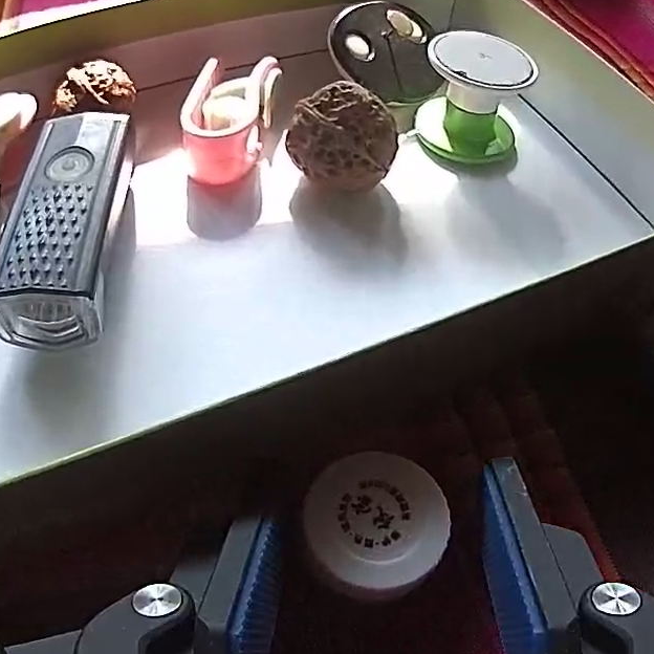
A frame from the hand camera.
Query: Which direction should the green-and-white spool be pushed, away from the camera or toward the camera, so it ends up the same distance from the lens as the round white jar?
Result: Toward the camera
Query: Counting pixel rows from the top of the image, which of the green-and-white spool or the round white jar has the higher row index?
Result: The round white jar
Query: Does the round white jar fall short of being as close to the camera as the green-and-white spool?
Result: No
